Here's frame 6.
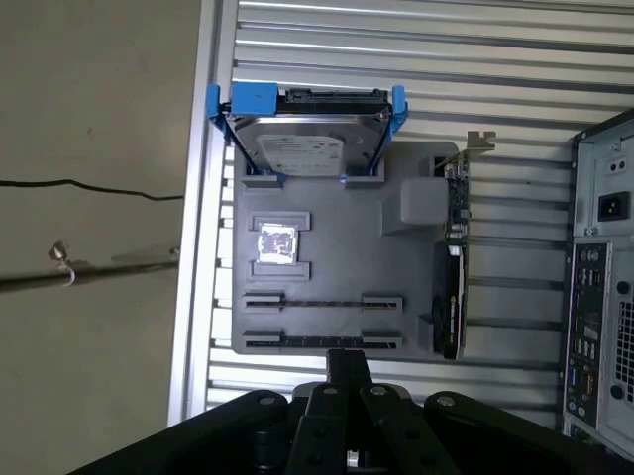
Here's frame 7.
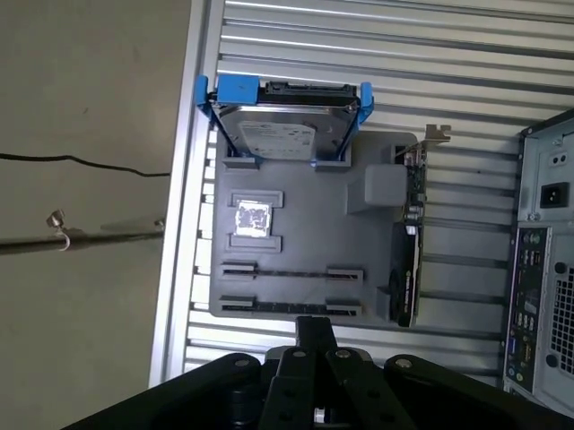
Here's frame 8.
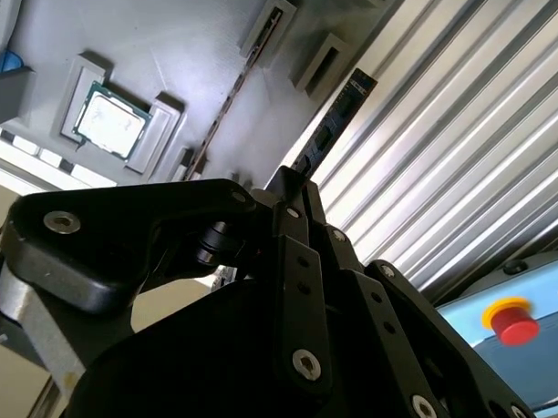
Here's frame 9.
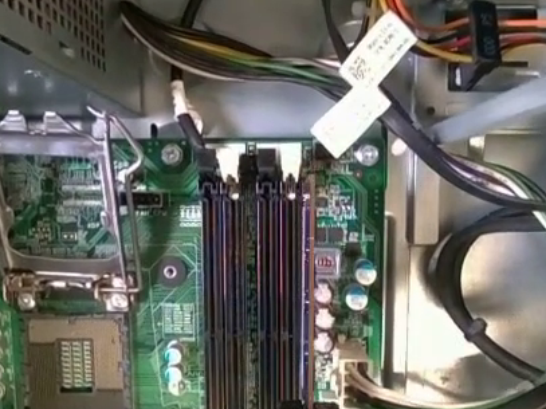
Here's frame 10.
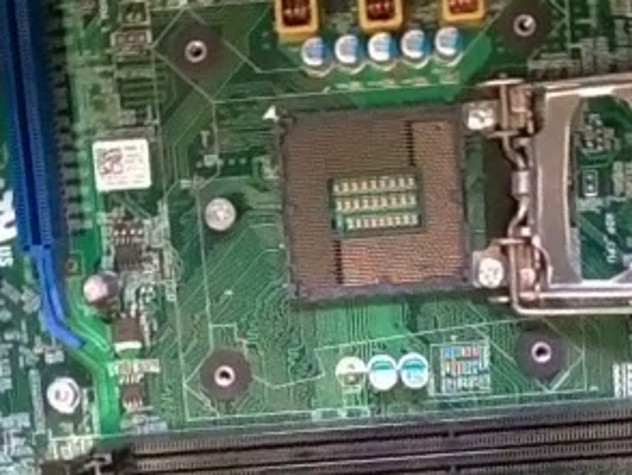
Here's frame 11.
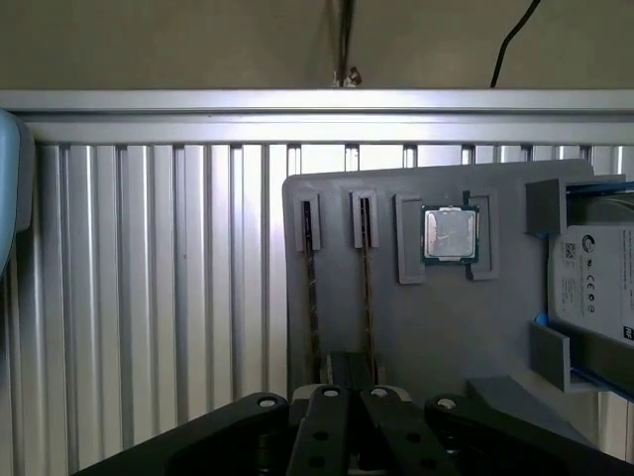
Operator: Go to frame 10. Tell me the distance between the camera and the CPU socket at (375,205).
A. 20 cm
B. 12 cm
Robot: A.
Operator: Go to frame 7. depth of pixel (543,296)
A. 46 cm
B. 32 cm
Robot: B.
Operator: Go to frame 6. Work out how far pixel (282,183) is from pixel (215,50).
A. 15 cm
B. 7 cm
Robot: A.
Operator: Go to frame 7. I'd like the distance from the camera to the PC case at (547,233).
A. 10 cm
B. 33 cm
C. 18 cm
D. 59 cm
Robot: B.
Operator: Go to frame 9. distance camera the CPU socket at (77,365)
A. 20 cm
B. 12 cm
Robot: A.
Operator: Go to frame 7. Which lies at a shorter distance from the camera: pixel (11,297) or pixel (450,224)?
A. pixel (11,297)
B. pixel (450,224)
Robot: B.
